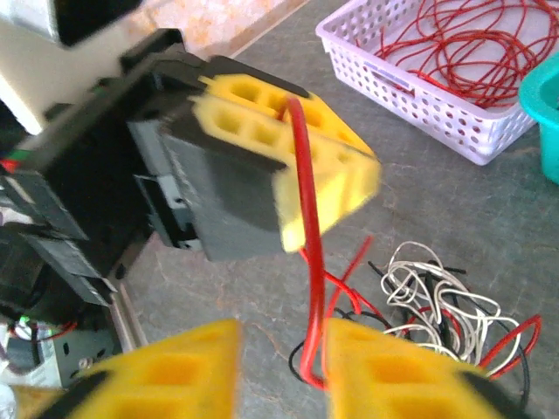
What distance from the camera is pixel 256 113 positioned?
0.357ft

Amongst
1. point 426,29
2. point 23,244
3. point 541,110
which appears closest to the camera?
point 541,110

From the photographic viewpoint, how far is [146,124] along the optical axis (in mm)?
98

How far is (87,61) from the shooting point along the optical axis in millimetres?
112

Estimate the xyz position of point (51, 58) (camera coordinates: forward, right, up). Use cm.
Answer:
(10.1, -6.9, 4.4)

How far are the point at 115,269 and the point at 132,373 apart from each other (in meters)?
0.07

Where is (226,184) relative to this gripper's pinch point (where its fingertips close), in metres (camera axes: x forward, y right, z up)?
(0.007, -0.017, 0.042)

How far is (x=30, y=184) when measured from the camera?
8.6 cm

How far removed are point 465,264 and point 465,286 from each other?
21 millimetres

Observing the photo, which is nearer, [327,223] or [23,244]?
[327,223]

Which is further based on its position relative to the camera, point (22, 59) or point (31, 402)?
point (31, 402)

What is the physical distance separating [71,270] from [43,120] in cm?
4.8

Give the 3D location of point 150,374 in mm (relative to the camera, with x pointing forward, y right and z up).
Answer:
(67, -26, -33)

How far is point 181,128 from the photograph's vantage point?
0.10 meters

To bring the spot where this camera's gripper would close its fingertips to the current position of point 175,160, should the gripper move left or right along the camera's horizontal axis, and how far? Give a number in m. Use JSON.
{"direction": "left", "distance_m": 0.031}

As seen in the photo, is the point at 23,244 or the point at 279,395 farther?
the point at 23,244

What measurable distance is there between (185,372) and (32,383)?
0.44 metres

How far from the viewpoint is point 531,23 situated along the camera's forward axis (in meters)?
0.41

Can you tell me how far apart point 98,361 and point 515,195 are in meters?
0.46

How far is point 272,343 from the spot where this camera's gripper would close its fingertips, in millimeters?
249

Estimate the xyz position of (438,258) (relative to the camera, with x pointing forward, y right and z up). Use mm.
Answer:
(315, 144, -48)

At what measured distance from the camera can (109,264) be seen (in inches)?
4.52

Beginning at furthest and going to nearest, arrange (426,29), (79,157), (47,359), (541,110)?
1. (426,29)
2. (47,359)
3. (541,110)
4. (79,157)

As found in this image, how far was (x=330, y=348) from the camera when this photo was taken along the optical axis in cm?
8.1

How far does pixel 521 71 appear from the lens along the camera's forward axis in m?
0.38

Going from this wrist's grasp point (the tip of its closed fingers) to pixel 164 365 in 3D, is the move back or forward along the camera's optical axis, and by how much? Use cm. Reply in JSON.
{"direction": "back", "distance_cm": 2.3}
